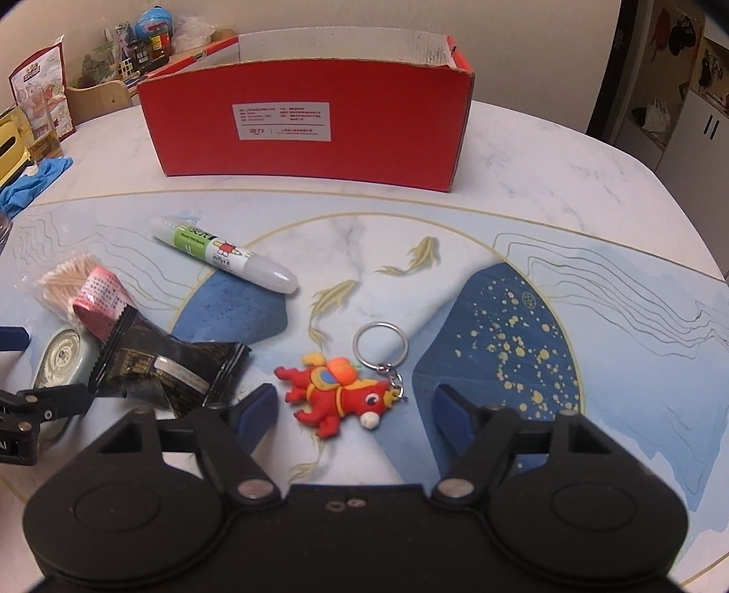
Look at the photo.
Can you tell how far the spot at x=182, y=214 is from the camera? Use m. Approximately 0.255 meters.
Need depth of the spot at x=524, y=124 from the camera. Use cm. Roughly 38.3 centimeters from the viewpoint.
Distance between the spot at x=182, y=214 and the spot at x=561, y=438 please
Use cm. 29.6 centimeters or so.
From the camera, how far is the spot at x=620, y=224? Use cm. Roughly 26.3 centimeters.
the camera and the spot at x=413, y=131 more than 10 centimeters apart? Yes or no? Yes
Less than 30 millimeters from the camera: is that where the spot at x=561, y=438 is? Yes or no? No
